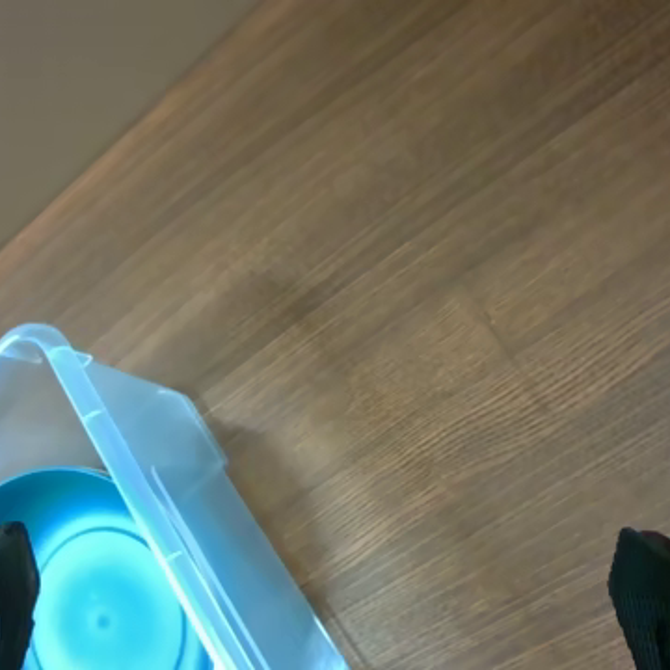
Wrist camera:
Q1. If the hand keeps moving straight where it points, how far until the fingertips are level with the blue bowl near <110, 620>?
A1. Approx. 195 millimeters.

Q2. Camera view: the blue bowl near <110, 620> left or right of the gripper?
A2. Left.

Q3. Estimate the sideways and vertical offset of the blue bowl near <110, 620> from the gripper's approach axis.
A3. 145 millimeters left and 250 millimeters down.

